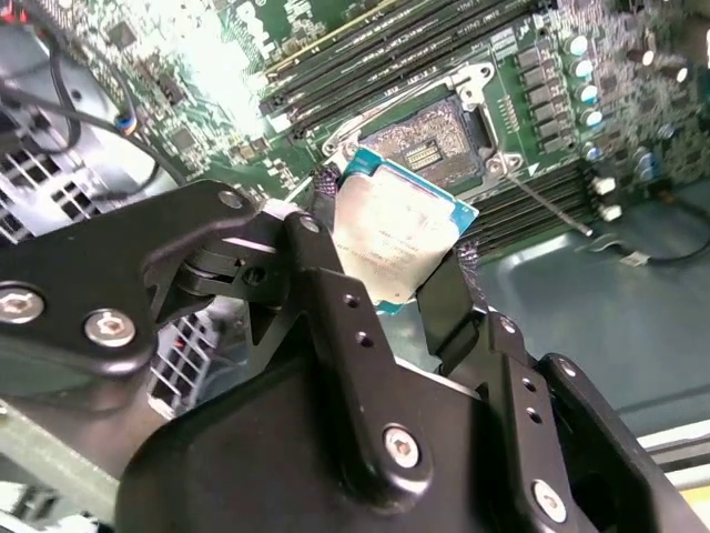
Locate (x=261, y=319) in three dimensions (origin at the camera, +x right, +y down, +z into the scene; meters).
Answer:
(-0.023, 0.014, 0.109)

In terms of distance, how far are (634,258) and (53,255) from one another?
0.274m

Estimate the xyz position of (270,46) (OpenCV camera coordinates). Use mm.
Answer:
(-43, -113, 228)

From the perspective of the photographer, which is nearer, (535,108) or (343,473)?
(343,473)

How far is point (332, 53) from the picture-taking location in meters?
0.225

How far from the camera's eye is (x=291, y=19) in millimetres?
221

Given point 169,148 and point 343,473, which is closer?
point 343,473

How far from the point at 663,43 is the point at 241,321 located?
0.318 meters

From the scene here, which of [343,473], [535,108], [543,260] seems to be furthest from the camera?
[543,260]

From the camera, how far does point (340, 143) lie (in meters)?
0.252

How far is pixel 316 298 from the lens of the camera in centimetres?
8.4

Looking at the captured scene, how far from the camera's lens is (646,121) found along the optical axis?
0.245 meters

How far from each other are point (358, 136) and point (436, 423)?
0.654 ft

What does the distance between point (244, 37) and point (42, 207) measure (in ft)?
0.498

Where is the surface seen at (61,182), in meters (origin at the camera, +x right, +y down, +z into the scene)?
(-0.181, -0.051, 0.271)

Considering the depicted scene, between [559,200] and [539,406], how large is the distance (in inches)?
8.51

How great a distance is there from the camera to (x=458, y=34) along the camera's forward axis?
22.1 cm

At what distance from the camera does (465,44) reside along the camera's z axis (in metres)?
0.223

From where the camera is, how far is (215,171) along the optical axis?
0.881ft

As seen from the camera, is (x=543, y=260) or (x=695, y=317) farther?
(x=543, y=260)

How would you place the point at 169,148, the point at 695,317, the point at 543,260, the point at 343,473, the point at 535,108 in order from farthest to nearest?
the point at 543,260 → the point at 169,148 → the point at 535,108 → the point at 695,317 → the point at 343,473

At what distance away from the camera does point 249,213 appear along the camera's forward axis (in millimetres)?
104

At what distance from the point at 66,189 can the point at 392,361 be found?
0.276 metres
